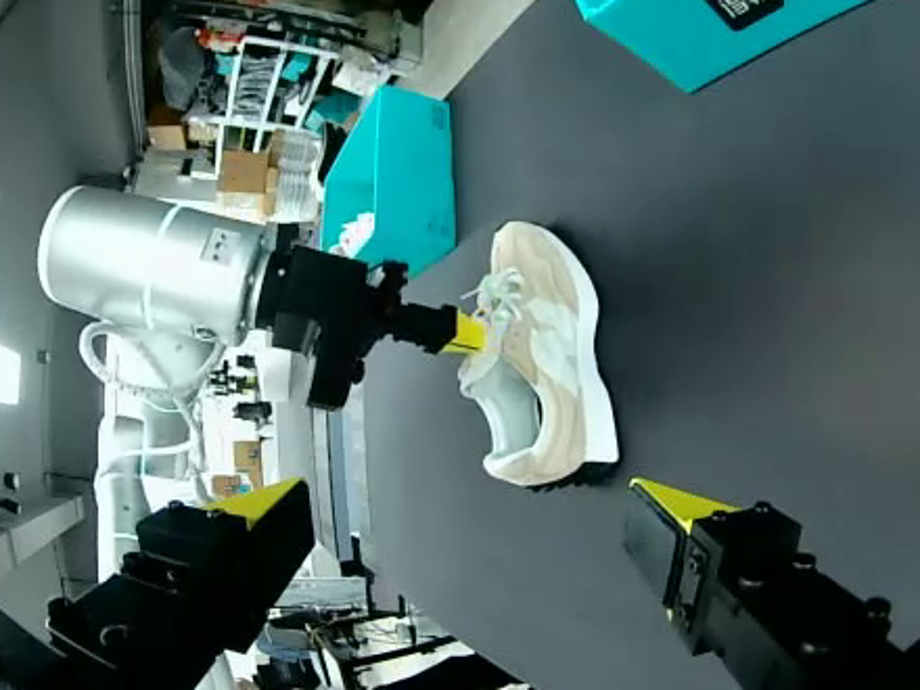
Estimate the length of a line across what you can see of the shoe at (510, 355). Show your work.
True size ≈ 12.2 cm
Edges: (465, 362), (591, 344)
Apparent size = √((591 - 465)² + (362 - 344)²) = 127 px
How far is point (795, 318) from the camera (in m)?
0.258
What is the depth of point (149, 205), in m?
0.256
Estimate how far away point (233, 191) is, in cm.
251.8
